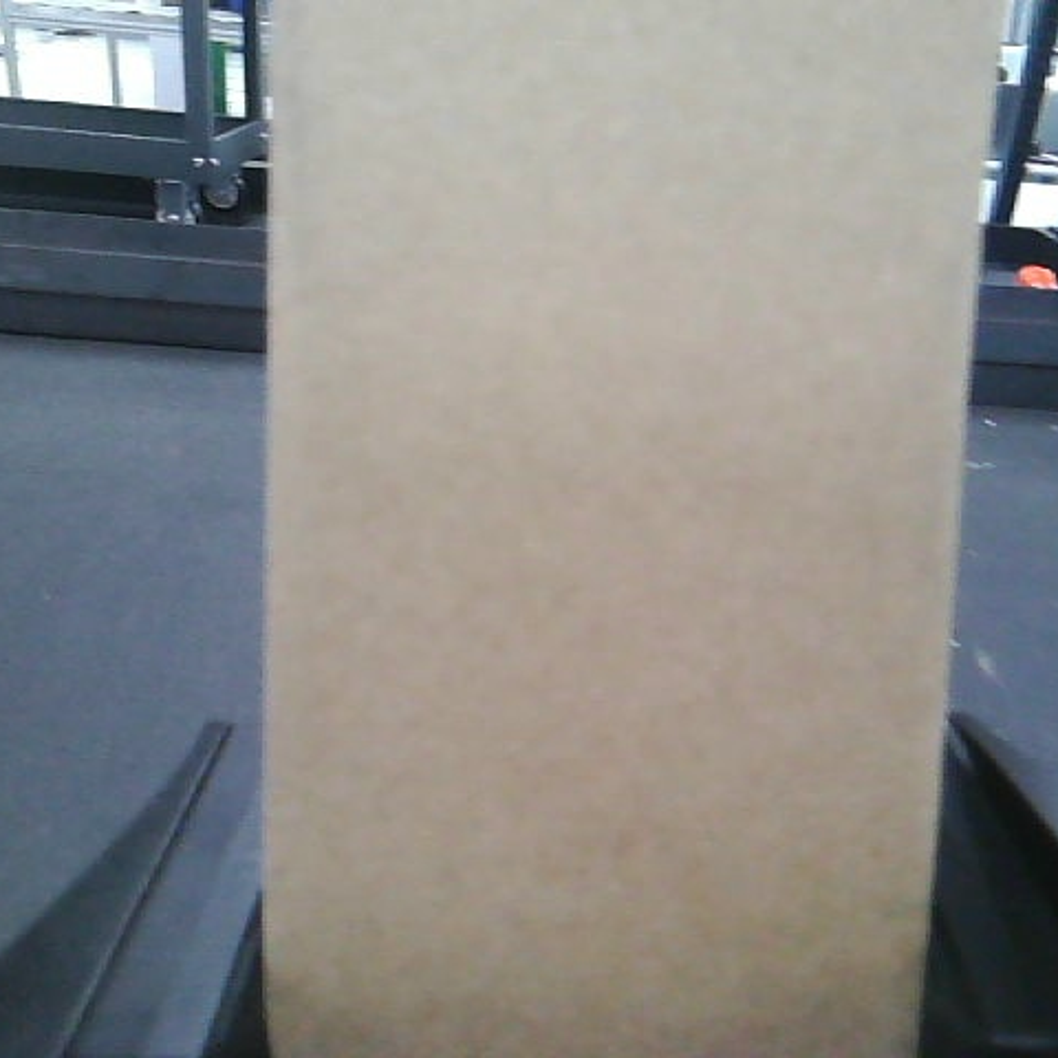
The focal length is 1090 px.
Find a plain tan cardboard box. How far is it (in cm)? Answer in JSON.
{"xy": [618, 532], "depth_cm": 7.6}
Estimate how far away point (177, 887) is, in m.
0.084
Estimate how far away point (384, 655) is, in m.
0.079
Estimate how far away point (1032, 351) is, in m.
0.964
